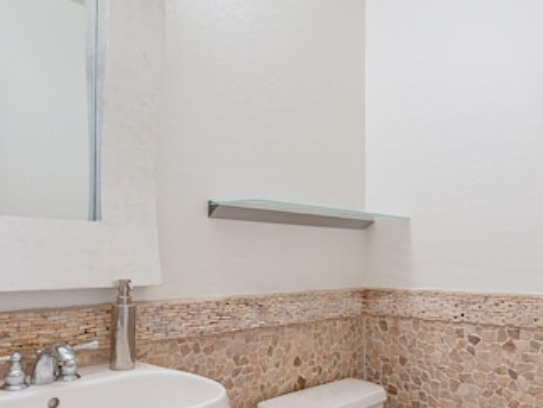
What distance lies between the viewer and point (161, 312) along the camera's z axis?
1344 millimetres

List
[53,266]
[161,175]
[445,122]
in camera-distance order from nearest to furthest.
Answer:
[53,266], [161,175], [445,122]

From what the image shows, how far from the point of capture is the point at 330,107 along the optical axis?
1.90m

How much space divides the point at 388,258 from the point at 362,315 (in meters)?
0.25

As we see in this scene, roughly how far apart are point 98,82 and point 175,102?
0.70ft

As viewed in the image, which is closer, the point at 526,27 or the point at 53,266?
the point at 53,266

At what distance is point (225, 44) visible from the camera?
1.60 meters

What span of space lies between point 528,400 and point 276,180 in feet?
3.46

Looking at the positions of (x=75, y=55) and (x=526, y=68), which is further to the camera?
(x=526, y=68)

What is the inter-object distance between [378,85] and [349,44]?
19 cm

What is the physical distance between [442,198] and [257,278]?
27.9 inches

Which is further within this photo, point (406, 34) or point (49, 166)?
point (406, 34)

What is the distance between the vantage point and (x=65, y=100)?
128cm

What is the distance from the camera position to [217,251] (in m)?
1.51

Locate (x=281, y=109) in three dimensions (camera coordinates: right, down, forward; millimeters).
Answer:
(42, -309, 1733)

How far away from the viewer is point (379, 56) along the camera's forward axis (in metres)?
2.02

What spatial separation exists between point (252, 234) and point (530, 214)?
2.87 feet

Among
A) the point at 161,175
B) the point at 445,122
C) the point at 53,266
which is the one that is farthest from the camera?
the point at 445,122

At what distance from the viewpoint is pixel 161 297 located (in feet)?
4.48

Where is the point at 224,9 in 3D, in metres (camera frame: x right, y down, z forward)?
(-0.13, -0.57, 1.60)

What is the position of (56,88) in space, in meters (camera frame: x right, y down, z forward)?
(-0.49, -0.26, 1.28)

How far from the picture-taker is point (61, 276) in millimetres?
1165

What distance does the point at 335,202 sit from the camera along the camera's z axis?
73.6 inches
